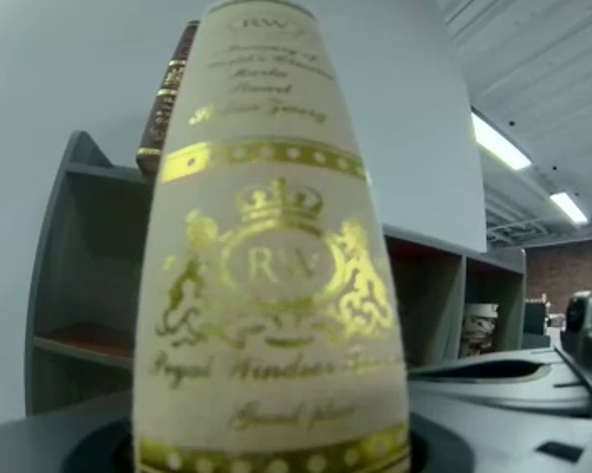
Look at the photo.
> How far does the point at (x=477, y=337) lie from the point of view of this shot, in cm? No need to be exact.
48 centimetres
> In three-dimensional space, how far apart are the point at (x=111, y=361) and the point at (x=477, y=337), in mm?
667 millimetres
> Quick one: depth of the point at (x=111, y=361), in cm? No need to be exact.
22 centimetres
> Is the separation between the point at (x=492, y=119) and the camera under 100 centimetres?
no
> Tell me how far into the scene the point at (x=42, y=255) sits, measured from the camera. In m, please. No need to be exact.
0.21 metres
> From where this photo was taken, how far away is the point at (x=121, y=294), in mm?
339 millimetres
